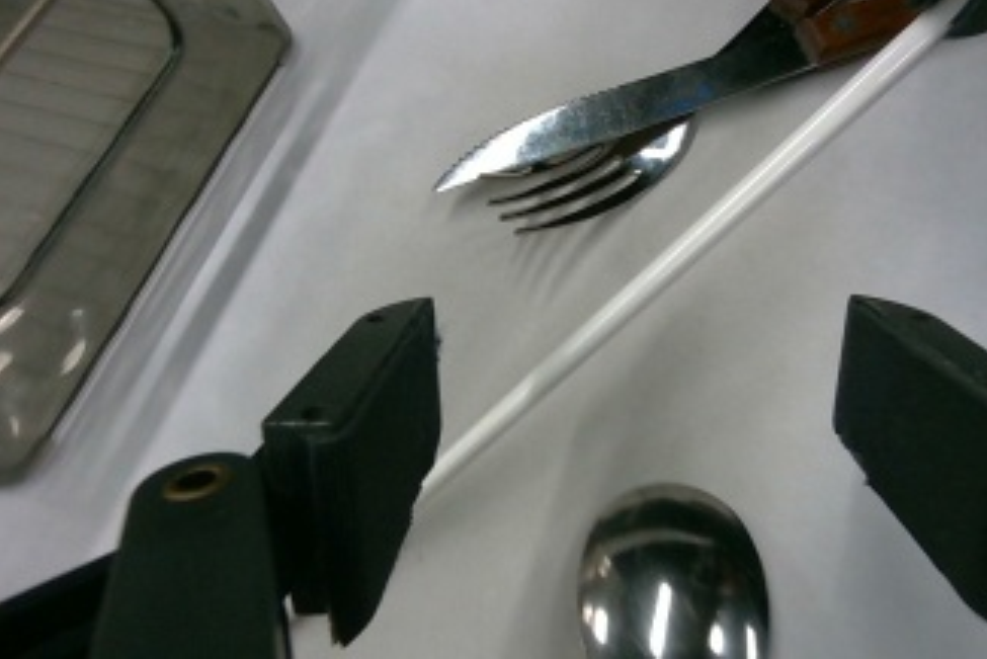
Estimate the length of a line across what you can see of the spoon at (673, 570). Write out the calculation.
True size ~ 3.6 cm
Edge pixels: (581, 570), (760, 570)
Size in pixels = 760 - 581 = 179 px
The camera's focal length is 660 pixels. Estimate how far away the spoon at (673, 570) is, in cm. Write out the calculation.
Depth = focal length * true size / size in pixels = 660 * 3.6 / 179 = 13.3 cm
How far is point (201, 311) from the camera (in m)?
0.174
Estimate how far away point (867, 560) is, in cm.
13.4
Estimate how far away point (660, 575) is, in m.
0.129
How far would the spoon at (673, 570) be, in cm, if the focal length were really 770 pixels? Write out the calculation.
Depth = focal length * true size / size in pixels = 770 * 3.6 / 179 = 15.5 cm
